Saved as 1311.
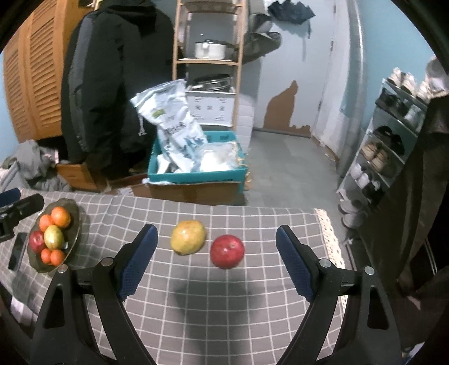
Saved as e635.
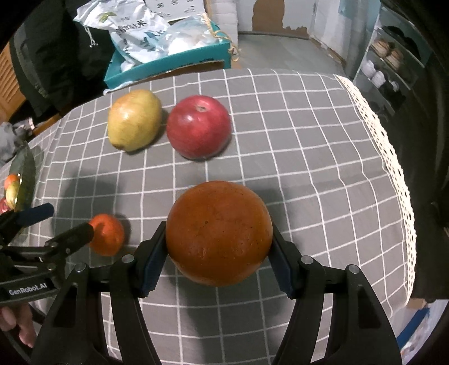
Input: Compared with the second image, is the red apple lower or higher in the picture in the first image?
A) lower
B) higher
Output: A
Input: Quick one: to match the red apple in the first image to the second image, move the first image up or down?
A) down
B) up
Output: B
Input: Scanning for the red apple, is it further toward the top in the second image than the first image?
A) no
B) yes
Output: B
